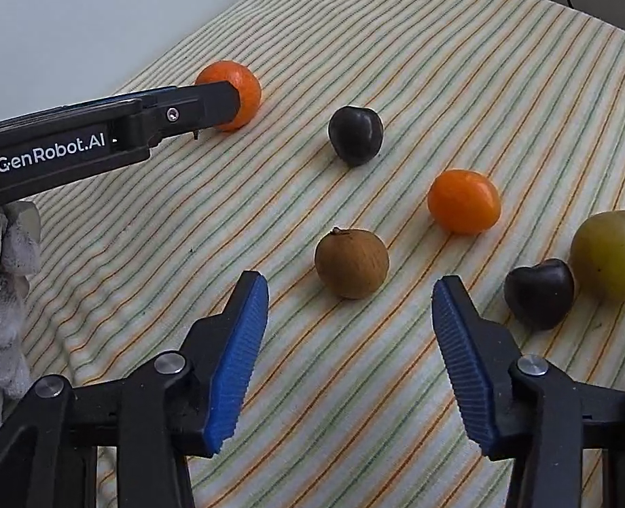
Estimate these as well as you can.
In this picture, how far from the camera is the surface at (86, 86)?
[A] 4.7 inches
[B] 6.9 inches
[C] 10.3 inches
[D] 3.2 inches
Answer: C
Depth of the surface at (587, 203) from the viewer?
[A] 5.6 inches
[B] 9.5 inches
Answer: A
Estimate the distance that separates the surface at (204, 293) and the surface at (569, 297).
[A] 3.2 inches
[B] 9.1 inches
[C] 5.4 inches
Answer: C
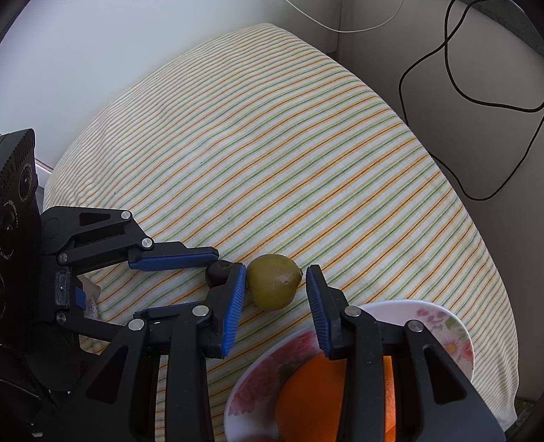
In this picture, how far from the camera is the surface at (349, 62)?
[A] 23.6 inches
[B] 41.2 inches
[C] 13.5 inches
Answer: C
Depth of the surface at (232, 59) from the viewer?
[A] 7.9 inches
[B] 13.3 inches
Answer: A
Estimate the distance that separates the surface at (349, 62) and the surface at (265, 356).
[A] 19.8 inches
[B] 4.5 inches
[C] 9.4 inches
Answer: A
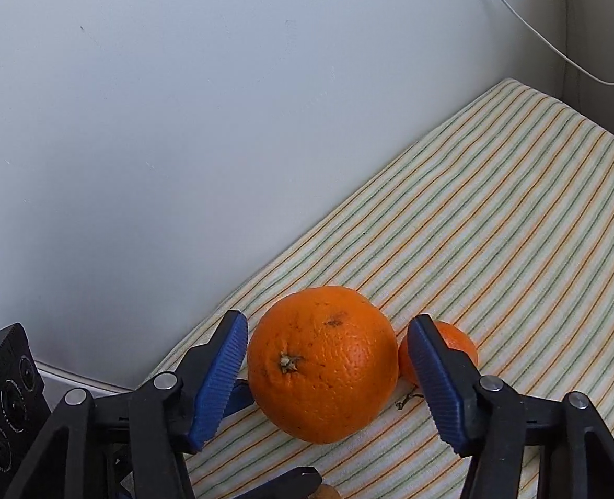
In this picture, how far from the camera is the surface at (357, 435)?
[A] 7.7 inches
[B] 5.4 inches
Answer: B
Depth of the surface at (361, 181) from the viewer?
[A] 8.5 inches
[B] 4.4 inches
Answer: A
Estimate the distance that separates the surface at (108, 188) and the surface at (361, 181).
[A] 2.0 inches
[B] 3.5 inches
[C] 6.3 inches
Answer: C
